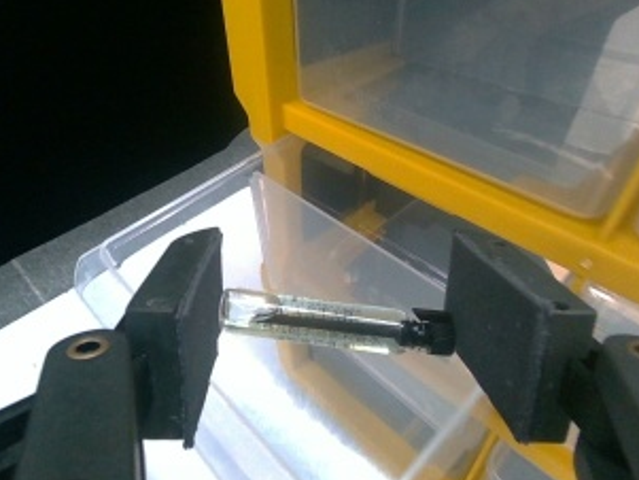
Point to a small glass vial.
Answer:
[313,317]

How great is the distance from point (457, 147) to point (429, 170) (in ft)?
0.035

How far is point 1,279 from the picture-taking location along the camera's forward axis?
1.502 m

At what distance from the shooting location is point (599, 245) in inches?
4.77

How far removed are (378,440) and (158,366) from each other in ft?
0.826

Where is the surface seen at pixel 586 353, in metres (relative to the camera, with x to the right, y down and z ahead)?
(0.039, 0.017, 0.070)

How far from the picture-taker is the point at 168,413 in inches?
2.77

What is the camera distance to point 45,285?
1490mm

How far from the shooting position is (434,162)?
0.151 metres

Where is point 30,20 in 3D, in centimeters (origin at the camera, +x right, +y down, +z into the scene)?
(-55.4, -42.2, 85.1)

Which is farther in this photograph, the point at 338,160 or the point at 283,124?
the point at 338,160

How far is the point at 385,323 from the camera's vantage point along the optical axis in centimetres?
8.6

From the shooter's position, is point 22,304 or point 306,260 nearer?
point 306,260

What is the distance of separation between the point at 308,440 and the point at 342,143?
212mm

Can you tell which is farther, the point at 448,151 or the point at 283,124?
the point at 283,124

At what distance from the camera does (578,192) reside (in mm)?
124

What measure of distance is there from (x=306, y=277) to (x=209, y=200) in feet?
0.177

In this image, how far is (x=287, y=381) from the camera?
331 mm
